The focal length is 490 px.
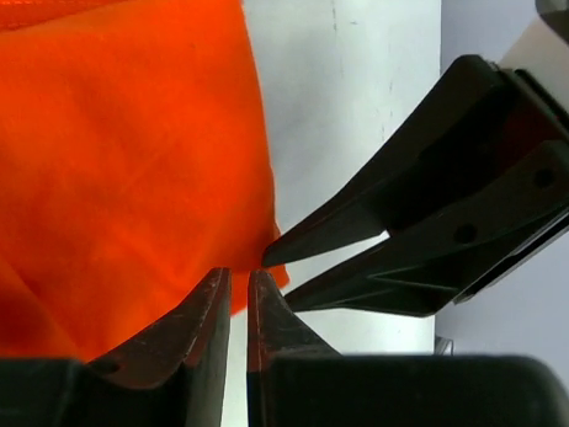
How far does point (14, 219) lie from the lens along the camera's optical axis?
13.7 cm

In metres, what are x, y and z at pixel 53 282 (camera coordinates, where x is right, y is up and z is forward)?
(-0.074, -0.022, 0.149)

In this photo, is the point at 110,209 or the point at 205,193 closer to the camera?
the point at 110,209

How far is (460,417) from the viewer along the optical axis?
32mm

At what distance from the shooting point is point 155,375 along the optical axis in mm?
68

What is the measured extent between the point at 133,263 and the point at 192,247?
30mm

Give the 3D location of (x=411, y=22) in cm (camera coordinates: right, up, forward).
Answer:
(12.6, 19.0, 49.1)

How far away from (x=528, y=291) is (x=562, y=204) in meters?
0.59

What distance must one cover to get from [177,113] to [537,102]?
13.6cm

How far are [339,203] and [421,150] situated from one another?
4.1 cm

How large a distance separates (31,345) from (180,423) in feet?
0.33

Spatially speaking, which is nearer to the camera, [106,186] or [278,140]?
[106,186]

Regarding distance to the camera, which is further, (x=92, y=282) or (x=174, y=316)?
(x=92, y=282)

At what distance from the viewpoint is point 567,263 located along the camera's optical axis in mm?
661

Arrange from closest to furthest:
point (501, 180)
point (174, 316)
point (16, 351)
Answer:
point (174, 316)
point (16, 351)
point (501, 180)

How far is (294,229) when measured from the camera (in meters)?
0.22

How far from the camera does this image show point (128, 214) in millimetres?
171

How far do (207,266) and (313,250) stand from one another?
5.5 cm

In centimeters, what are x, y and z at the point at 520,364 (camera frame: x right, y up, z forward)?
(1.7, -1.1, 3.5)

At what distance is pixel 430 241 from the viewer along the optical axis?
19.4cm

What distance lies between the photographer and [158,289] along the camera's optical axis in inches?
7.28

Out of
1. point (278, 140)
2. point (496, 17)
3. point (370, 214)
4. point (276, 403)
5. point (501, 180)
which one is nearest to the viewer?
point (276, 403)

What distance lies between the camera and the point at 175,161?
182 millimetres
